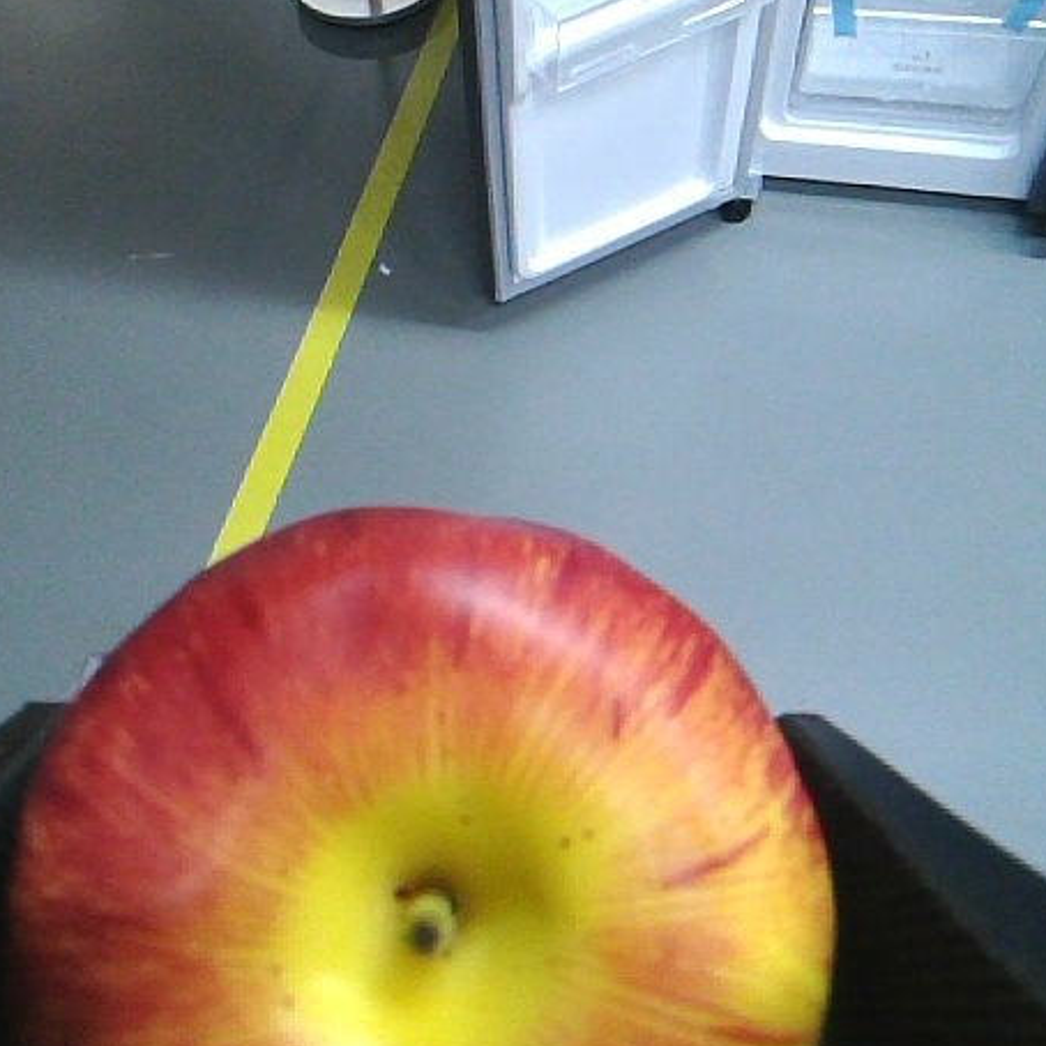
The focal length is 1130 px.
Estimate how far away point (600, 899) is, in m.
0.09
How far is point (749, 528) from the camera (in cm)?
132.1
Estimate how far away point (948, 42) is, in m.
1.41
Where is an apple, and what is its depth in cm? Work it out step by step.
Position in the image: (425, 809)
Opposite edges: (26, 802), (809, 802)
Size in pixels = 809 - 26 = 783 px
Physical size: about 6.8 cm
Depth = focal length * physical size / size in pixels = 1130 * 6.8 / 783 = 9.8 cm
